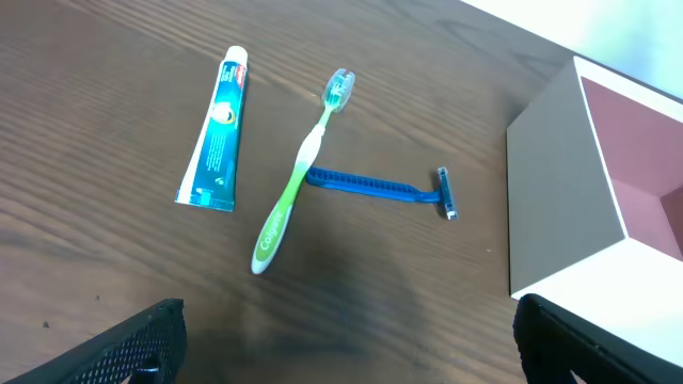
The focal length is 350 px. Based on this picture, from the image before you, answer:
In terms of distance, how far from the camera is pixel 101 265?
183 mm

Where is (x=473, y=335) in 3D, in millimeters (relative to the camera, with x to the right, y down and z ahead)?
(84, 92, 223)

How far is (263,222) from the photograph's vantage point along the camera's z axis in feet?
0.734

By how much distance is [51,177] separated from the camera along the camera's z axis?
20.0cm

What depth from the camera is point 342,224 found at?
240 millimetres

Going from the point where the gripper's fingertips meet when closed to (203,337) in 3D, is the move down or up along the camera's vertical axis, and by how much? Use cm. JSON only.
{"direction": "down", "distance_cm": 4.1}

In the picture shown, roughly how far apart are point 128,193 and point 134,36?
6.03 inches

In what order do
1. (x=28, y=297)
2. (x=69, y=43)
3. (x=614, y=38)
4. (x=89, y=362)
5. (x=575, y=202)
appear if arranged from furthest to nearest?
(x=614, y=38) > (x=69, y=43) > (x=575, y=202) > (x=28, y=297) > (x=89, y=362)

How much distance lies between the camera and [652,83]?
0.564 metres

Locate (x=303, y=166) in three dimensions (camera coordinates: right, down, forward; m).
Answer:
(-0.028, -0.018, 0.243)

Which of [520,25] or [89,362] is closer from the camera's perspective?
[89,362]

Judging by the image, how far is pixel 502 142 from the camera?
34.7 cm

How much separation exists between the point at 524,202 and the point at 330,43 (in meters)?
0.239

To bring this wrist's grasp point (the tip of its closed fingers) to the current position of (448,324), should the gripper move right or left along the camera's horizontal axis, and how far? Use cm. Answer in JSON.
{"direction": "right", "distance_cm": 6.8}

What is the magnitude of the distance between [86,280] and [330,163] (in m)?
0.166

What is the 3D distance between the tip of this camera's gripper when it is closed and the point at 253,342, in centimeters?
11.1

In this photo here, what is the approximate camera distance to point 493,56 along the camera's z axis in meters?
0.443

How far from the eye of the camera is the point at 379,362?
0.646ft

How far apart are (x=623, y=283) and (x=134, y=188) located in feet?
0.959

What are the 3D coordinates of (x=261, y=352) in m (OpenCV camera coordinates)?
(-0.043, 0.084, 0.183)

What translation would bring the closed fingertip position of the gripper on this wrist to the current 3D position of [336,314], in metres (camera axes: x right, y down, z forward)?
(-0.003, 0.038, 0.110)

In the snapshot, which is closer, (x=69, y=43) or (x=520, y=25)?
(x=69, y=43)

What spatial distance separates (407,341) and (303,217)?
102 mm

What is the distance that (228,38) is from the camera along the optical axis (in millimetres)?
313

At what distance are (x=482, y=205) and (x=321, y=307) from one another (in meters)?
0.165

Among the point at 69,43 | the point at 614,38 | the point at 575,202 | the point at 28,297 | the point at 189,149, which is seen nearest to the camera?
the point at 28,297

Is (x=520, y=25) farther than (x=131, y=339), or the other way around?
(x=520, y=25)
